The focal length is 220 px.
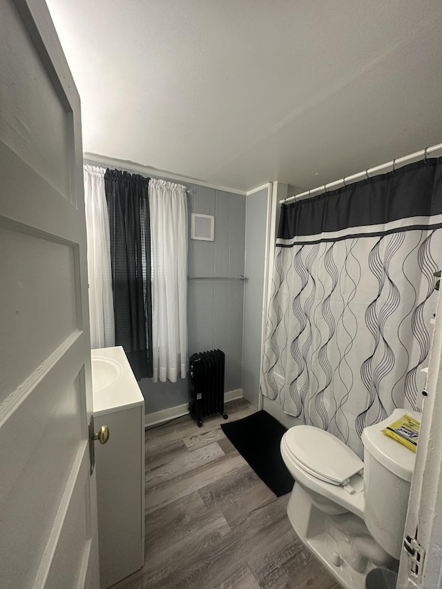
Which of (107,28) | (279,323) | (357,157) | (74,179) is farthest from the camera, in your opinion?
(279,323)

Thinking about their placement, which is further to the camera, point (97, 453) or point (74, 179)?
point (97, 453)

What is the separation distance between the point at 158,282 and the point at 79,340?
1253 mm

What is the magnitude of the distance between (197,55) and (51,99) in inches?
26.4

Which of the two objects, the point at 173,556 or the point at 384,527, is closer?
the point at 384,527

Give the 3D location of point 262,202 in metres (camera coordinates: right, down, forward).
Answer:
(0.39, -0.86, 2.04)

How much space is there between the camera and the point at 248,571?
1.04m

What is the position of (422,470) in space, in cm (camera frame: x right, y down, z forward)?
(42, 37, 46)

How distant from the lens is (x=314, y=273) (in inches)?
65.4

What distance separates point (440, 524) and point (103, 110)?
1.83 m

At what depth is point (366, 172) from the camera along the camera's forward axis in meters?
1.30

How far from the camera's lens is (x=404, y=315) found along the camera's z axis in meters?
1.18

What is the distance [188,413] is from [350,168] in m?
2.50

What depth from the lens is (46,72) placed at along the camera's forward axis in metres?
0.42

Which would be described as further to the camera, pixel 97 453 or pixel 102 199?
pixel 102 199

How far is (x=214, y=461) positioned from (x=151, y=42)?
229 cm

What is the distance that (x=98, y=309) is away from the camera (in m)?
1.58

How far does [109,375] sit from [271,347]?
134cm

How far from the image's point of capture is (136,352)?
71.5 inches

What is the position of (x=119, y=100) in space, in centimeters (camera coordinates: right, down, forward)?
(-48, -92, 103)

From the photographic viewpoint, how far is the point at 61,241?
1.55ft

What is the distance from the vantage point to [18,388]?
11.7 inches

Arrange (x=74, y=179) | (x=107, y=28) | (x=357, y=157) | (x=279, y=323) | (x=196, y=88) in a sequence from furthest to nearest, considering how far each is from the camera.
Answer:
(x=279, y=323)
(x=357, y=157)
(x=196, y=88)
(x=107, y=28)
(x=74, y=179)
